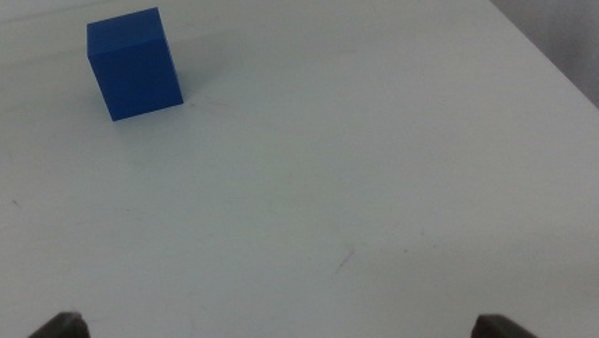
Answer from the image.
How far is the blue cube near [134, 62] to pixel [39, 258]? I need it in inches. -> Straight line: 5.8 inches.
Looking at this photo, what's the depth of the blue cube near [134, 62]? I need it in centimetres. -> Somewhere near 40.5 centimetres.
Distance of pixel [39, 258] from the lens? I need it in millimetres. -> It's roughly 323 millimetres from the lens.
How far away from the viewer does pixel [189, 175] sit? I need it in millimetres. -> About 367 millimetres from the camera.
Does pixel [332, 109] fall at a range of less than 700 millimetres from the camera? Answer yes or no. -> Yes.
